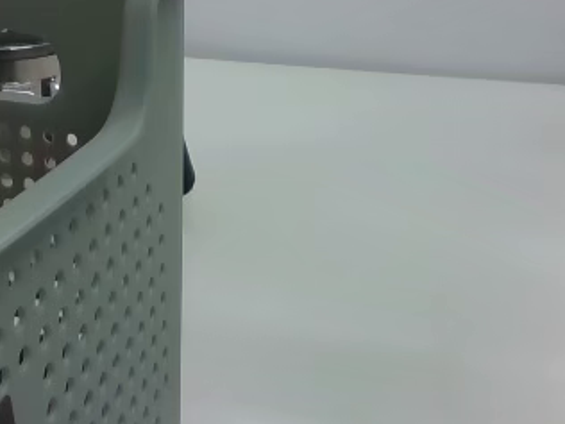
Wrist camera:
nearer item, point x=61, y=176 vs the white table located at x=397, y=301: point x=61, y=176
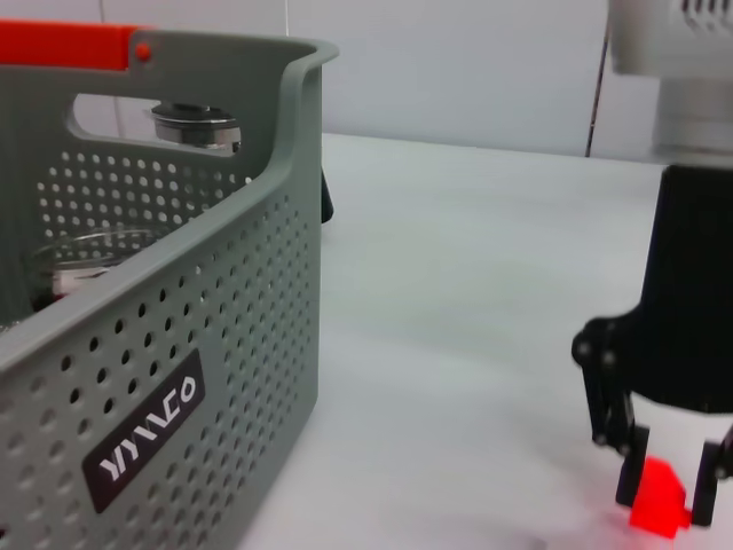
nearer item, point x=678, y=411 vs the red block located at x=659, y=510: the red block located at x=659, y=510
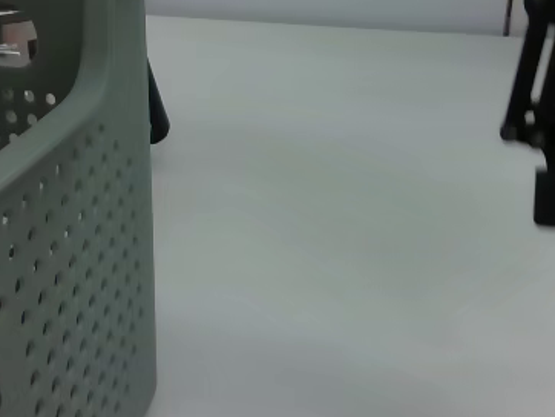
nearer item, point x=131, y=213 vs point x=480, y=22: point x=131, y=213
